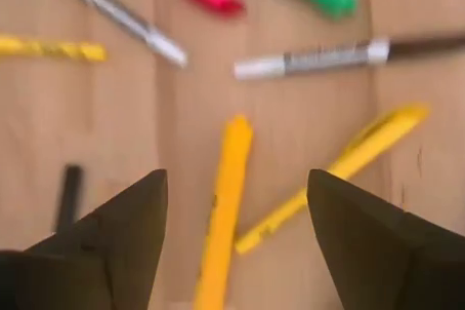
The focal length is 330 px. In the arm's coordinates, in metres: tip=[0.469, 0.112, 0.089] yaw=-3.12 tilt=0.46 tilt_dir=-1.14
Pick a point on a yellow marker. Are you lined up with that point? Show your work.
Yellow marker: pixel (227, 171)
Spot straight below the gripper: (256, 167)
Error right in the picture ≈ -0.016 m
Error up in the picture ≈ -0.002 m
Picture right, in the arm's axes = (cos(yaw), sin(yaw)) = (cos(-3.12), sin(-3.12)) = (-1.000, -0.022)
Picture up, in the arm's axes = (-sin(yaw), cos(yaw)) = (0.022, -1.000)
Move = error right × picture right + error up × picture up = -0.016 × (-1.000, -0.022) + (-0.002) × (0.022, -1.000) = (0.016, 0.002) m
Target = tip + move = (0.469, 0.112) + (0.016, 0.002) = (0.485, 0.114) m
Length of the move = √(0.016² + 0.002²) = 0.016 m
Lined up (within 0.02 m)? 0.016 < 0.02, so yes
